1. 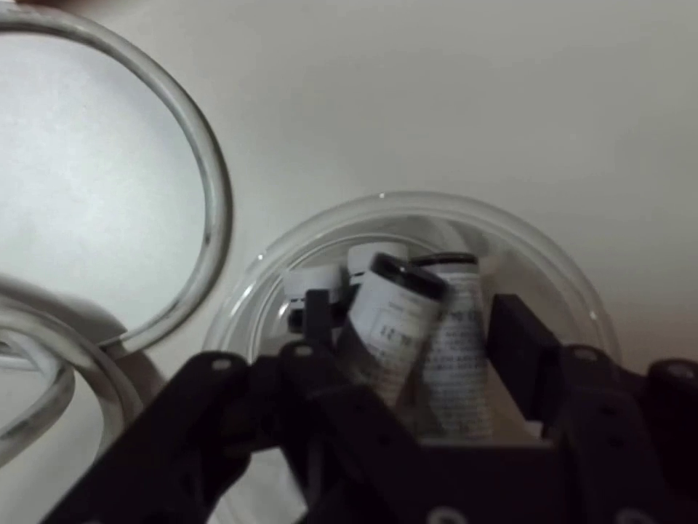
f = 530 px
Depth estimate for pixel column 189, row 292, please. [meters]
It's about 0.200 m away.
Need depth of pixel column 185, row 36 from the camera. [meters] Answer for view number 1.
About 0.202 m from the camera.
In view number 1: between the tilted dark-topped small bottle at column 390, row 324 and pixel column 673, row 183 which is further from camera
Pixel column 673, row 183 sits farther back.
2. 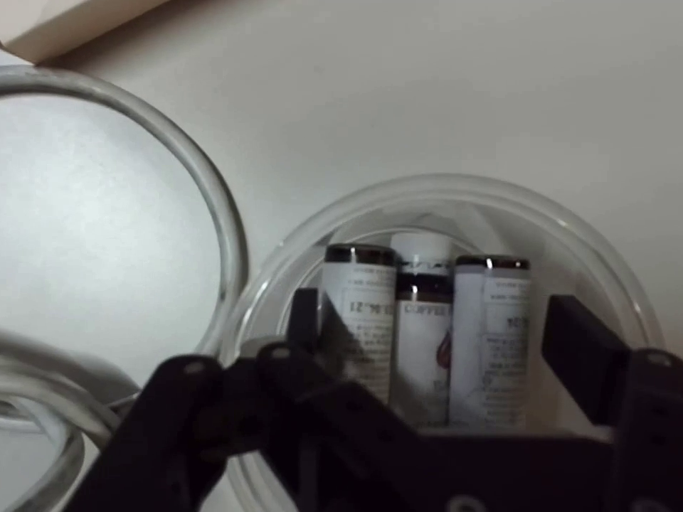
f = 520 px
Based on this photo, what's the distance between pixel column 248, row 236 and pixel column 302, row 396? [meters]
Best guess: 0.114 m.
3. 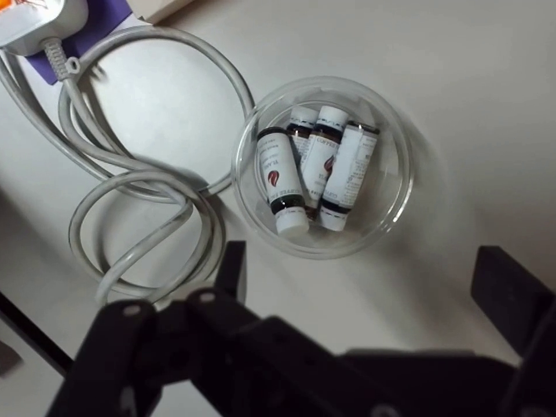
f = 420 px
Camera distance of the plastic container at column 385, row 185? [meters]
Looks like 0.346 m.
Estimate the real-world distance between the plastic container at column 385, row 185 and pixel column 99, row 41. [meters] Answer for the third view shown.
roughly 0.250 m
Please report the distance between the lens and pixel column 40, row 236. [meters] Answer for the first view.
0.200 m from the camera.
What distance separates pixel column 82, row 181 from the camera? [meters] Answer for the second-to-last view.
Estimated at 0.201 m.
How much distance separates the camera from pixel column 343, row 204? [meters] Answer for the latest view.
Estimated at 0.302 m.
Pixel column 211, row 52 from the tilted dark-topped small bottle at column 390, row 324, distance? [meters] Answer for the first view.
It's about 0.127 m.
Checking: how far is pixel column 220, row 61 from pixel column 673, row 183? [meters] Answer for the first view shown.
Approximately 0.189 m.
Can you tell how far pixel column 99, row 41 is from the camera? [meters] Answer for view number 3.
Pixel column 99, row 41 sits about 0.328 m away.
